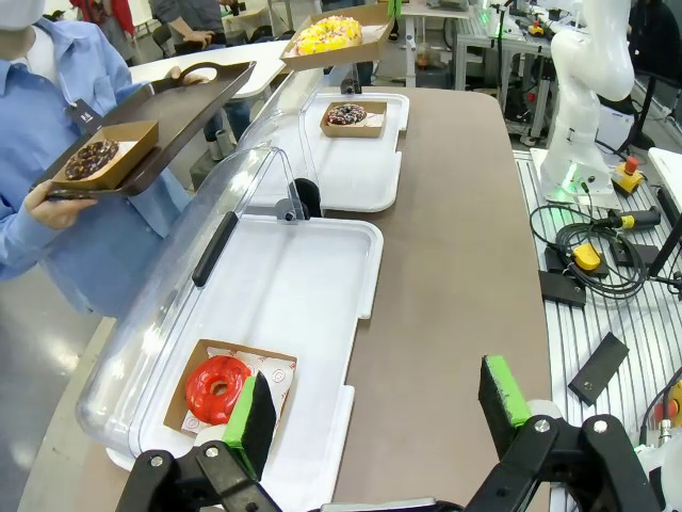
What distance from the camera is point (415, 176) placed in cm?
73.0

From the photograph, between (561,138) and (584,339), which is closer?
(584,339)

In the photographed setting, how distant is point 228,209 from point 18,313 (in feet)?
7.329

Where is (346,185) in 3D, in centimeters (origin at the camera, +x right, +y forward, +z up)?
(1.2, 71.5, 14.4)

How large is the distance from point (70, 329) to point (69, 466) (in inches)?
28.89

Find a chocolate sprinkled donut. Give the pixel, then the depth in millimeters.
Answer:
(345, 112), 852 millimeters

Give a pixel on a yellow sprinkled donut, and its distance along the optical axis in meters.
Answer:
[329,34], 0.456 meters

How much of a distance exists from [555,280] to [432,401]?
0.429 meters

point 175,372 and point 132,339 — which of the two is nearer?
point 132,339

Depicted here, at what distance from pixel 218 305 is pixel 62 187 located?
0.286 metres

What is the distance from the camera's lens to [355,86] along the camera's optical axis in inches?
36.42

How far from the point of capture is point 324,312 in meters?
0.538

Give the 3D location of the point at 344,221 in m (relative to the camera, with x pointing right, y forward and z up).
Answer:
(0.007, 0.620, 0.065)

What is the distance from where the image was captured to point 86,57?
0.521 metres

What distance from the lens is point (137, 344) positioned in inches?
12.62

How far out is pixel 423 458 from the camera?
39.8cm

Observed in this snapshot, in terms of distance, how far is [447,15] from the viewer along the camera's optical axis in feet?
5.662

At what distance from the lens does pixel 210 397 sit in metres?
0.431

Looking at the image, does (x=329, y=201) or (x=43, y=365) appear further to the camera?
(x=43, y=365)

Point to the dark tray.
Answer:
(171, 112)

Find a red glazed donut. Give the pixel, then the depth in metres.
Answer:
(217,387), 0.447 metres
